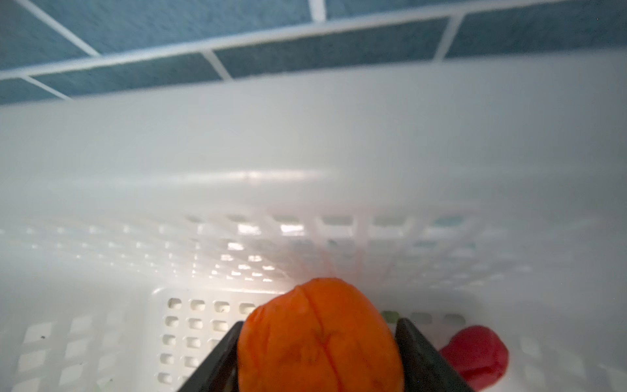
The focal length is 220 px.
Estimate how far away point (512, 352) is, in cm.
9.9
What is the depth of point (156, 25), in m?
0.105
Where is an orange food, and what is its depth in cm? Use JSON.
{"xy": [316, 343], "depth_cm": 6.7}
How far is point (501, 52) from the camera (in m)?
0.115
